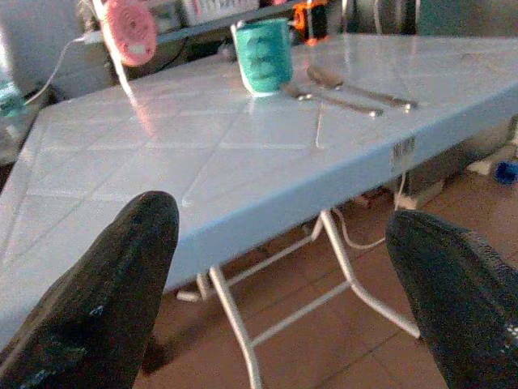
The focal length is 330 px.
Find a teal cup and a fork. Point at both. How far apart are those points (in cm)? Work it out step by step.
Teal cup: at (265, 54), depth ≈ 45.0 cm
Fork: at (328, 99), depth ≈ 42.1 cm
Gap in the image plane ≈ 10.6 cm
Depth gap = 45.0 - 42.1 = 2.9 cm
Total distance = sqrt(gap in the image plane^2 + depth gap^2) = sqrt(10.6^2 + 2.9^2) = 11.0 cm
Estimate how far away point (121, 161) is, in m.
0.390
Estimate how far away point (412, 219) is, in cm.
9.2
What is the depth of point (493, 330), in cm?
6.0
